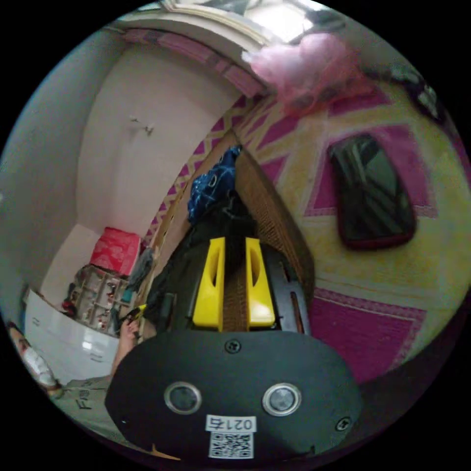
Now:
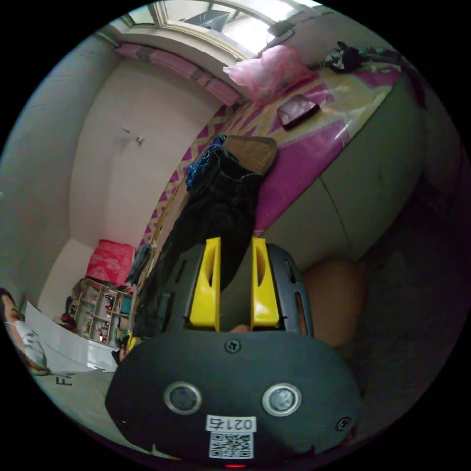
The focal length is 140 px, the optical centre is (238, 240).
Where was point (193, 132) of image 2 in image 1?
[207, 124]
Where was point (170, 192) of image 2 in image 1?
[179, 186]
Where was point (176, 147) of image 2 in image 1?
[188, 139]
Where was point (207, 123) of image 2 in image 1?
[224, 115]
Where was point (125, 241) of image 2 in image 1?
[131, 230]
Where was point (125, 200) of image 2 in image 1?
[132, 191]
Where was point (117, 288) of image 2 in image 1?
[119, 277]
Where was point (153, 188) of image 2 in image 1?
[161, 180]
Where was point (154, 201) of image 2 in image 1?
[162, 194]
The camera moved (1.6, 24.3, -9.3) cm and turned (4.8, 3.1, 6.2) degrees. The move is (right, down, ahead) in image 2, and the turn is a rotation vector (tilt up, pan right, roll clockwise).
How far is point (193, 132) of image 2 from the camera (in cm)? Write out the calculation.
Same point in image 1: (207, 124)
Lens distortion: too large to triangulate
Depth: about 172.5 cm
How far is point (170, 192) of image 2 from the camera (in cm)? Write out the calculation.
Same point in image 1: (179, 186)
Lens distortion: too large to triangulate
Depth: about 229.6 cm
